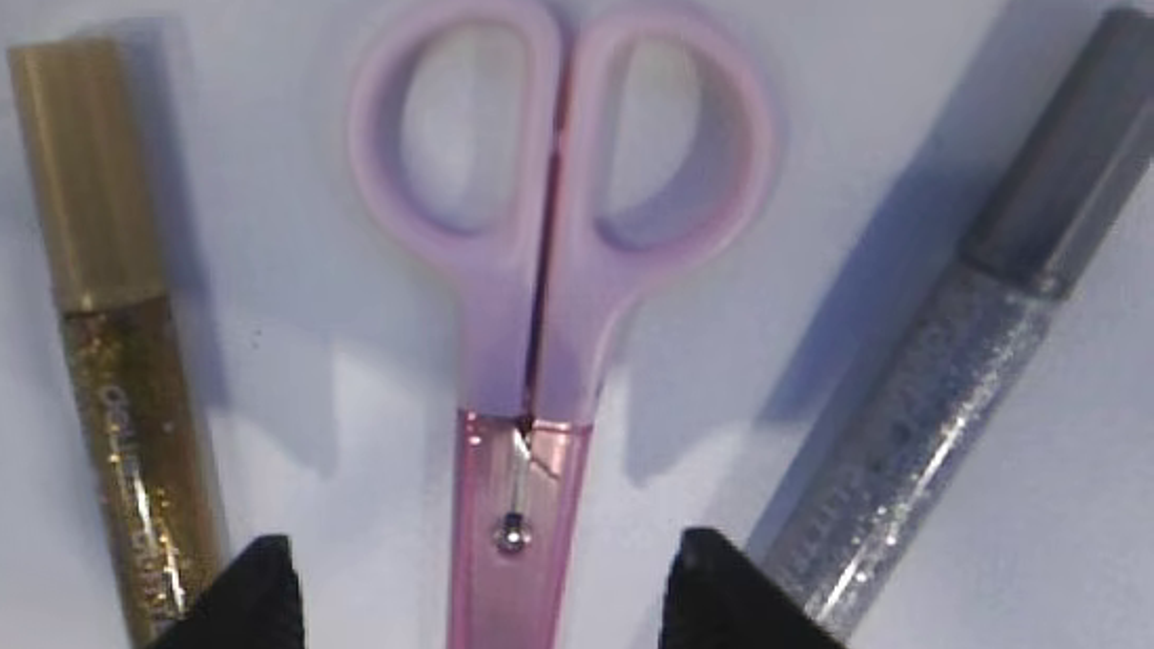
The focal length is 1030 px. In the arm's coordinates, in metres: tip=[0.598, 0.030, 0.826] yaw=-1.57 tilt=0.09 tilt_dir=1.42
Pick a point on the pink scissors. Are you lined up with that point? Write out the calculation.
Pink scissors: pixel (534, 364)
Where the gripper would land: (488, 457)
Gap right in the image ~ 0.006 m
Gap up in the image ~ 0.013 m
Image right, in the arm's axes = (cos(yaw), sin(yaw)) = (cos(-1.57), sin(-1.57)) = (0.001, -1.000)
Image up, in the arm's axes = (-sin(yaw), cos(yaw)) = (1.000, 0.001)
Move = gap right * image right + gap up * image up = 0.006 * (0.001, -1.000) + 0.013 * (1.000, 0.001) = (0.013, -0.006) m
Target = tip + move = (0.598, 0.030) + (0.013, -0.006) = (0.611, 0.024) m
Length of the move = sqrt(0.013**2 + (-0.006)**2) = 0.014 m
Lined up (within 0.02 m)? 0.014 < 0.02, so yes
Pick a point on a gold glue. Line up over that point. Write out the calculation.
Gold glue: pixel (127, 408)
Where the gripper would land: (488, 457)
Gap right in the image ~ -0.047 m
Gap up in the image ~ 0.010 m
Image right, in the arm's axes = (cos(yaw), sin(yaw)) = (cos(-1.57), sin(-1.57)) = (0.001, -1.000)
Image up, in the arm's axes = (-sin(yaw), cos(yaw)) = (1.000, 0.001)
Move = gap right * image right + gap up * image up = -0.047 * (0.001, -1.000) + 0.010 * (1.000, 0.001) = (0.010, 0.047) m
Target = tip + move = (0.598, 0.030) + (0.010, 0.047) = (0.608, 0.077) m
Length of the move = sqrt(0.010**2 + 0.047**2) = 0.048 m
Lined up before moving (within 0.02 m)? 0.048 >= 0.02, so no
